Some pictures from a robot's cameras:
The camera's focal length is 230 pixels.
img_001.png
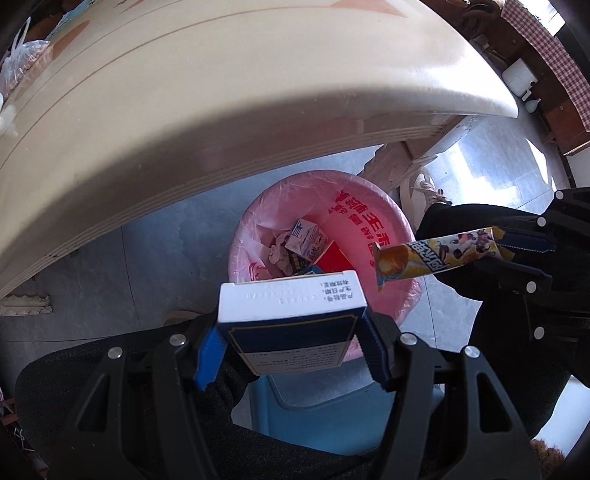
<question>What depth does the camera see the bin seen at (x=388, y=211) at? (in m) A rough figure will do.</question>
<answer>Seen from the camera, the bin seen at (x=388, y=211) lies at a depth of 0.31 meters.</answer>
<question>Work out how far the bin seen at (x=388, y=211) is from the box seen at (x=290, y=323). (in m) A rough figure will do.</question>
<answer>Going straight from the bin seen at (x=388, y=211) to the box seen at (x=290, y=323) covers 0.27 meters.</answer>
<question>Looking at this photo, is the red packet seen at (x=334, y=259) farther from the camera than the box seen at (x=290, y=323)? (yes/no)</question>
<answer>yes</answer>
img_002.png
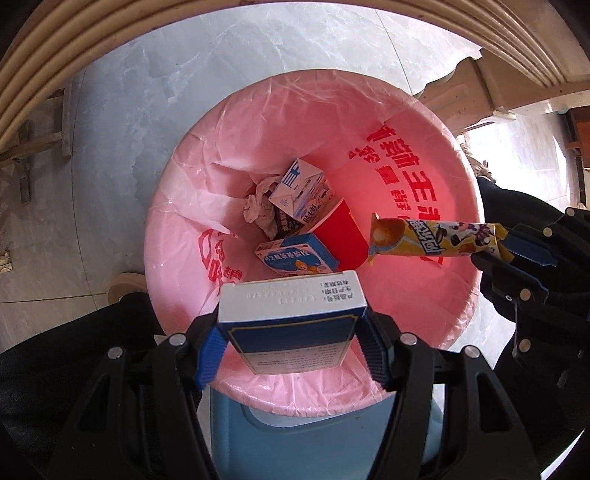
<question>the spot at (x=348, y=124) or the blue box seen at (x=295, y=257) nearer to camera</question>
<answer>Between the spot at (x=348, y=124) and the blue box seen at (x=295, y=257), the one more in the foreground is the spot at (x=348, y=124).</answer>
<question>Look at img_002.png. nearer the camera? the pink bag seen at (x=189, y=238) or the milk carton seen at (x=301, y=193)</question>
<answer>Of the milk carton seen at (x=301, y=193) and the pink bag seen at (x=189, y=238), the one nearer the lens is the pink bag.</answer>
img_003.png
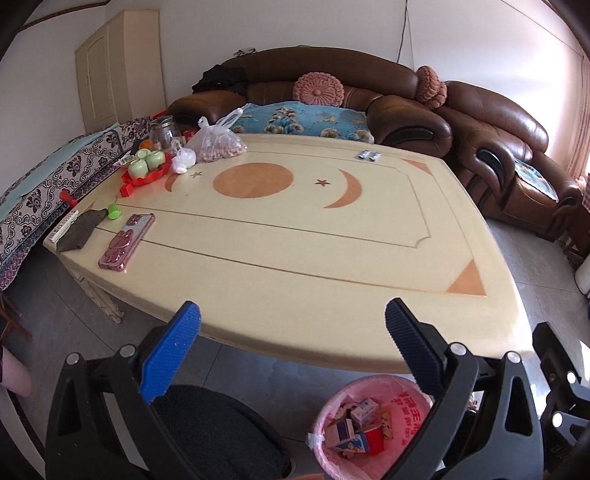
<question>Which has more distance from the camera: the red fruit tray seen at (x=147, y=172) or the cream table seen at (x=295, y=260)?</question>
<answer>In terms of distance to the camera, between the cream table seen at (x=295, y=260) and the red fruit tray seen at (x=147, y=172) the larger belongs to the red fruit tray.</answer>
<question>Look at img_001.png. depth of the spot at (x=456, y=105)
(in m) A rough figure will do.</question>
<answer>The estimated depth of the spot at (x=456, y=105) from the camera is 0.13 meters.</answer>
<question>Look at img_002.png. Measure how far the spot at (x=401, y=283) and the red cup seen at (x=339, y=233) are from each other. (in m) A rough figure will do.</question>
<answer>The estimated distance from the red cup seen at (x=339, y=233) to the spot at (x=401, y=283) is 0.11 meters.</answer>
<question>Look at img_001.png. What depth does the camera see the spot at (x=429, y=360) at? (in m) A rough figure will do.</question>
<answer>The distance between the lens and the spot at (x=429, y=360) is 0.06 meters.</answer>
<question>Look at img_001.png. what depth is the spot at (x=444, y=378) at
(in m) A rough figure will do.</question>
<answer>The range from the camera to the spot at (x=444, y=378) is 0.06 meters.</answer>
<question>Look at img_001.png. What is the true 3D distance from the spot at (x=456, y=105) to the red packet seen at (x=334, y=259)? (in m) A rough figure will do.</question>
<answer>Straight-line distance, the spot at (x=456, y=105) to the red packet seen at (x=334, y=259): 0.37 meters.</answer>
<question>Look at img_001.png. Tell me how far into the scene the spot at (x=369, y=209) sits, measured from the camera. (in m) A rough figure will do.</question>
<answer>The camera is separated from the spot at (x=369, y=209) by 0.34 meters.</answer>
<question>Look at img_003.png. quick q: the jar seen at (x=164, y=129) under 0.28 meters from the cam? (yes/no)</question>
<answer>no</answer>
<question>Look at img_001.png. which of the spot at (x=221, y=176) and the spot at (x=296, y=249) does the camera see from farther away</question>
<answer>When the spot at (x=221, y=176) and the spot at (x=296, y=249) are compared by camera distance, the farther is the spot at (x=296, y=249).</answer>
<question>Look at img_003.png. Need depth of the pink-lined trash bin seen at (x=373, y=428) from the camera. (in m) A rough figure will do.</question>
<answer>The camera is separated from the pink-lined trash bin seen at (x=373, y=428) by 0.41 meters.</answer>
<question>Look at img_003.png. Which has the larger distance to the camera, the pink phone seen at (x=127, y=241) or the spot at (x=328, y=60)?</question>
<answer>Between the pink phone seen at (x=127, y=241) and the spot at (x=328, y=60), the greater distance from the camera belongs to the spot at (x=328, y=60).</answer>
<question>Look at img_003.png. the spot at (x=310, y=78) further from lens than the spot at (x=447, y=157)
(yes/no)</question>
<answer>yes</answer>
